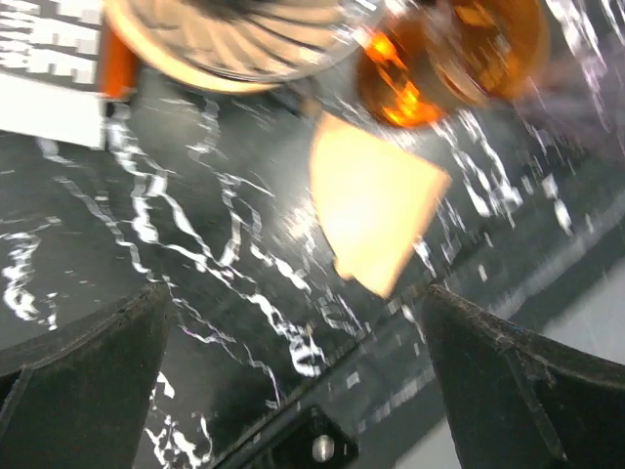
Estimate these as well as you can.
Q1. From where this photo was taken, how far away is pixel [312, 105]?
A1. Roughly 32.0 cm.

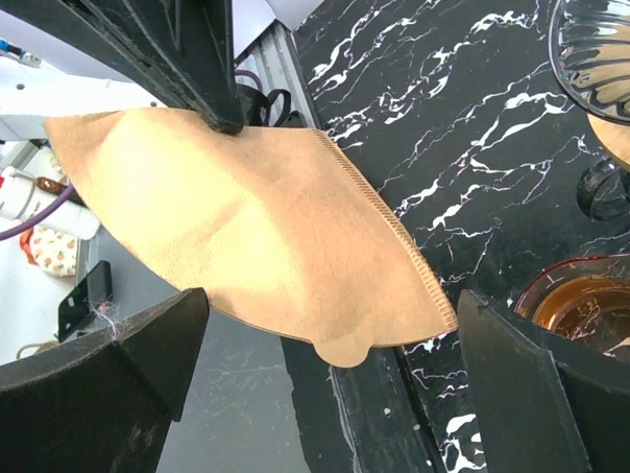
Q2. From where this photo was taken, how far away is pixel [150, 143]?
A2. Roughly 15.6 cm.

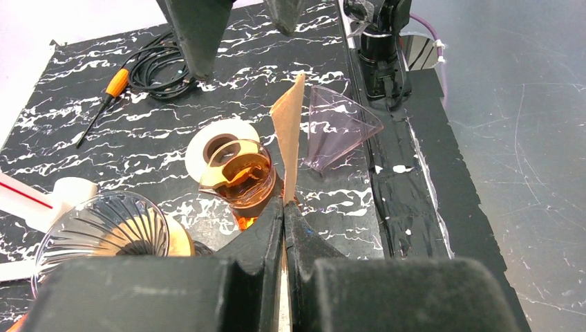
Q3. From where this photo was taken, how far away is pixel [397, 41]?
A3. Roughly 46.9 cm.

